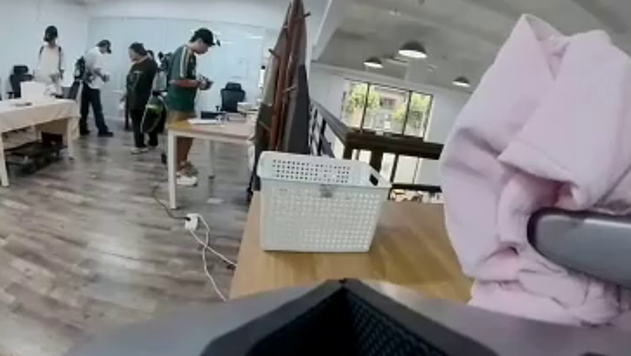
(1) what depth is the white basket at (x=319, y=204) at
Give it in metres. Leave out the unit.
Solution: 0.631
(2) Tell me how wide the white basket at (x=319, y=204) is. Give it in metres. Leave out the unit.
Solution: 0.303
